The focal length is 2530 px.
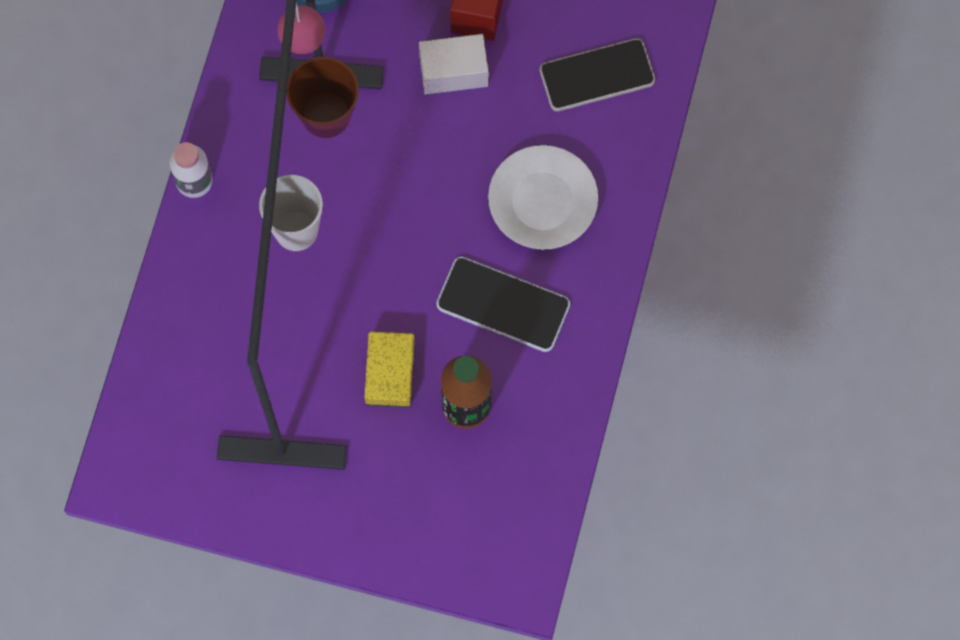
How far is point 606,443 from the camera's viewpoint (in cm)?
398.4

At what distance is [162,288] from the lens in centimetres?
323.0

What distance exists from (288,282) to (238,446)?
0.225m

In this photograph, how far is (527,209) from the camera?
128.21 inches

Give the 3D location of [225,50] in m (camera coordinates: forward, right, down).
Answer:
(3.320, -0.333, -0.353)

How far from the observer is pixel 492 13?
3251 mm

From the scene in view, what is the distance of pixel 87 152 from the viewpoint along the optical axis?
411.6cm

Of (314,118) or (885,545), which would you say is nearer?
(314,118)

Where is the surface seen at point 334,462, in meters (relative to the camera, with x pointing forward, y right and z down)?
(3.156, -0.181, 0.178)

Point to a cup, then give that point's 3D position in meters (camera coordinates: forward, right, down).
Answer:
(295, 212), at (2.914, -0.212, -0.124)

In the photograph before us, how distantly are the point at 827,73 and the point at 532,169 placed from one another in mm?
1042

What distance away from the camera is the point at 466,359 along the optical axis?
3.018 metres

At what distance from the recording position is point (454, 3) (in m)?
3.255

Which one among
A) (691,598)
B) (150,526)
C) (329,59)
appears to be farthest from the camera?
(691,598)

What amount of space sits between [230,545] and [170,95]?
1.210 m

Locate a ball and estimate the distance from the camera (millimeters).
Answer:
(305, 30), 2958 millimeters

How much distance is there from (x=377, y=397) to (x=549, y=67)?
0.502 m

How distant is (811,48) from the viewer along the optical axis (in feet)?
13.677

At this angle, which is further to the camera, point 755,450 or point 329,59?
point 755,450
